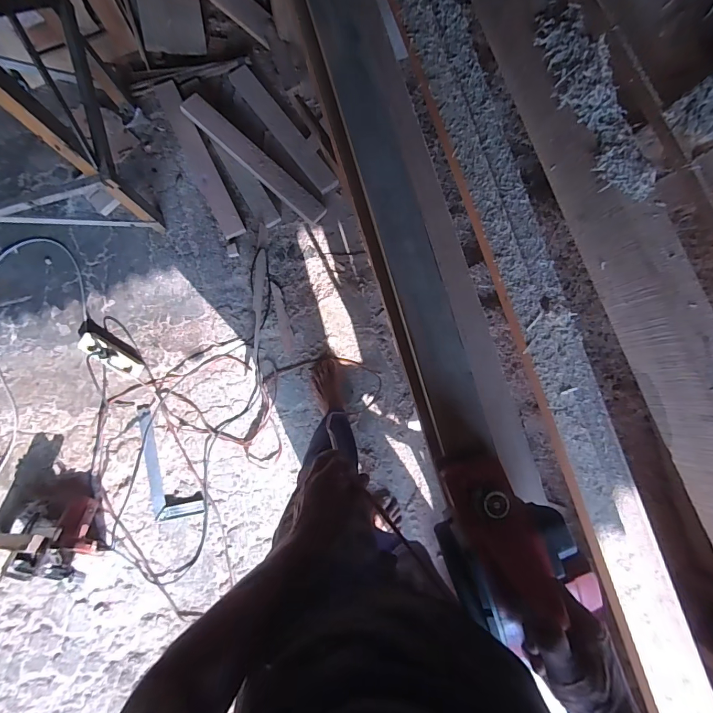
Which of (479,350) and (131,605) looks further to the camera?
(131,605)

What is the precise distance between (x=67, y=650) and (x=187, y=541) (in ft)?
1.521

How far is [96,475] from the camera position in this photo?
1220 mm

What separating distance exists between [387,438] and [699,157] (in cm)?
99.3

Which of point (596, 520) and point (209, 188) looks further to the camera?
point (209, 188)

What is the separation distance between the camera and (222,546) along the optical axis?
4.043 feet

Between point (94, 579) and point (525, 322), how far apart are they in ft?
4.724

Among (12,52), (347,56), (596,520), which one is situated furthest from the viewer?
(12,52)

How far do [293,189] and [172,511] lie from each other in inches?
43.50

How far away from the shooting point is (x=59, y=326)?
1231 mm

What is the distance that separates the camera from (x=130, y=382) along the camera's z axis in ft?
4.075

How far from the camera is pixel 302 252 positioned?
126.8 centimetres

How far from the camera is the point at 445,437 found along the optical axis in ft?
1.847

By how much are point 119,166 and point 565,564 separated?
157.9cm

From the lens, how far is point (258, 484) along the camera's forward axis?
1246mm

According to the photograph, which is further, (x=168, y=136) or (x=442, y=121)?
(x=168, y=136)

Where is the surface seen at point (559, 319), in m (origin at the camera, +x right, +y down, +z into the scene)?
(0.352, -0.067, 0.690)

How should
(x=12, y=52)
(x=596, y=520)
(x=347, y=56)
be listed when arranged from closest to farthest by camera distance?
1. (x=347, y=56)
2. (x=596, y=520)
3. (x=12, y=52)

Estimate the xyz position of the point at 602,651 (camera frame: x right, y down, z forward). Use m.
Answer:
(0.225, 0.271, 0.382)

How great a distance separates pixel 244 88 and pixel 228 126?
0.523 feet

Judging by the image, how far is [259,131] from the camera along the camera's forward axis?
1.279 meters

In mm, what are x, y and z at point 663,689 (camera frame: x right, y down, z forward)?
(466, 506, 640)

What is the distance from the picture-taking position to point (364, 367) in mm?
1263
